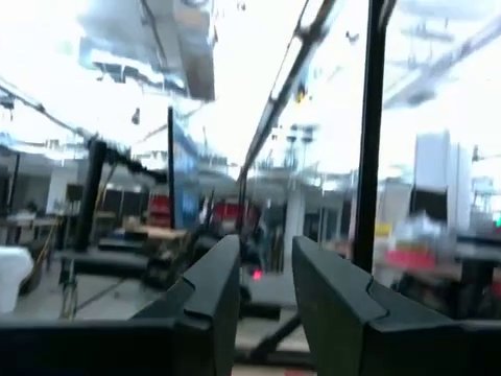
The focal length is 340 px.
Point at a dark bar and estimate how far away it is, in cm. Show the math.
Position in the image: (98, 145)
Endpoints: (81, 252), (99, 140)
Apparent size = √((99 − 81)² + (252 − 140)²) = 113 px
Physical size ≈ 38.8 cm
Distance from the camera = focal length × physical size ÷ apparent size = 340 × 38.8 ÷ 113 = 116.7 cm
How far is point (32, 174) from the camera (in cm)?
405.4
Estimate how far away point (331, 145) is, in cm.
359.4
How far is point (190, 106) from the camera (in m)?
3.585
